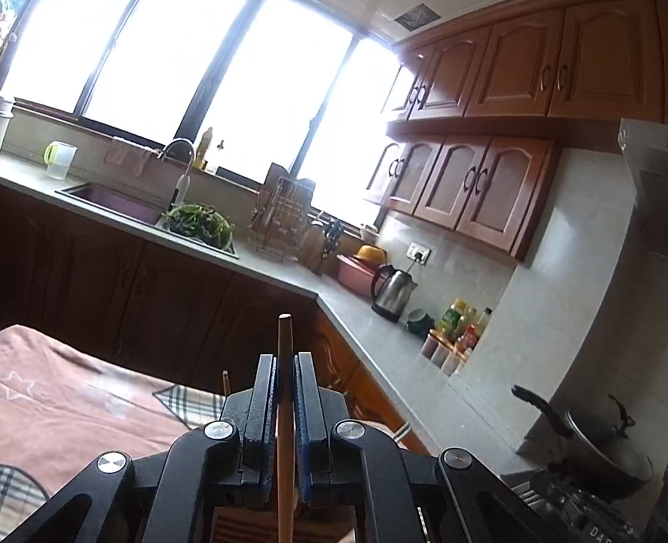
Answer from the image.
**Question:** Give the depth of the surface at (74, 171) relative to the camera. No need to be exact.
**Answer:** About 1362 mm.

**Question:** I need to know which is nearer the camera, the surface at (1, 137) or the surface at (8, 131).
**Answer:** The surface at (1, 137).

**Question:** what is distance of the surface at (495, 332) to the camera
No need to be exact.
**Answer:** About 1019 mm.

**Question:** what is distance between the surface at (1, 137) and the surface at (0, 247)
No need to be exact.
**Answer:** About 502 mm.

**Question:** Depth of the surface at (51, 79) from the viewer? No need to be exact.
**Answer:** About 1294 mm.

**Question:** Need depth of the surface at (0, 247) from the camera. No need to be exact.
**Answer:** About 902 mm.

